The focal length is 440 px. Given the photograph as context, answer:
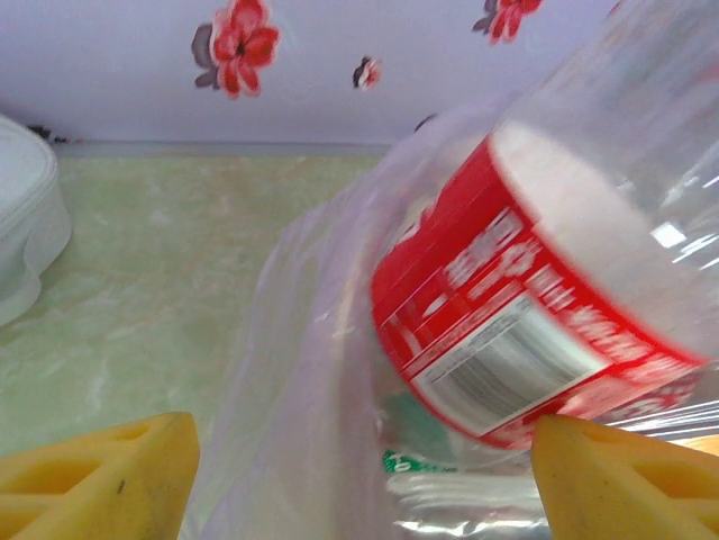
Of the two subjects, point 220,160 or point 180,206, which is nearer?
point 180,206

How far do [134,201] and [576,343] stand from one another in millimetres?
462

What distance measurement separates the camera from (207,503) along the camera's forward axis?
1.057 ft

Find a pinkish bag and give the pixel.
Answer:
[298,371]

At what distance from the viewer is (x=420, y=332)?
9.7 cm

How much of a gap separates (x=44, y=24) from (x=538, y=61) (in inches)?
22.95

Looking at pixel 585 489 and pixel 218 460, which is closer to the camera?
pixel 585 489

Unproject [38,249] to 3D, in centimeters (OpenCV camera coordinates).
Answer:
(-25.6, -1.6, 34.8)

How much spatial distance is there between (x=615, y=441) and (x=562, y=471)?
0.045ft

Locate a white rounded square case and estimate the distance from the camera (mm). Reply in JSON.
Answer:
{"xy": [23, 224], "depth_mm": 318}

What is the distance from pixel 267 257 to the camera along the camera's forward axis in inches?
18.21

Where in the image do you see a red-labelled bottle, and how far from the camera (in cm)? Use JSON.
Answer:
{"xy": [504, 315], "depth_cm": 8.3}

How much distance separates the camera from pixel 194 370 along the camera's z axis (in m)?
0.38

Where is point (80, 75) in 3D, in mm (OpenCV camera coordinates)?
(-273, -189, 427)

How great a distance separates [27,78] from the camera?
0.41 m

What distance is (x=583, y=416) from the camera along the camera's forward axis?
94mm

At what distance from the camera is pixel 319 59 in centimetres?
49.9

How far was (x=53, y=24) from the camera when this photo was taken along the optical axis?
383 mm

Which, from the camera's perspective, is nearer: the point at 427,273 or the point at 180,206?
the point at 427,273

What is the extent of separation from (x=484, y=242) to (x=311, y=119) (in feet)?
1.73
